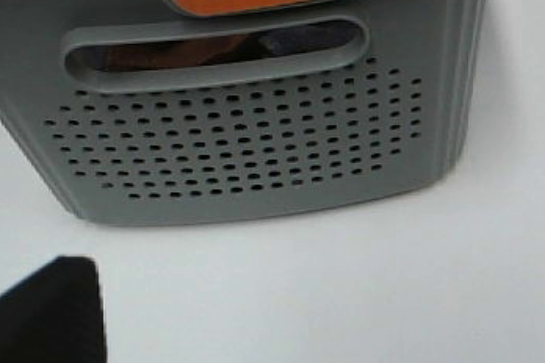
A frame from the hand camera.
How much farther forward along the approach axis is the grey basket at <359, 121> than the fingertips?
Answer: 9.3 inches.
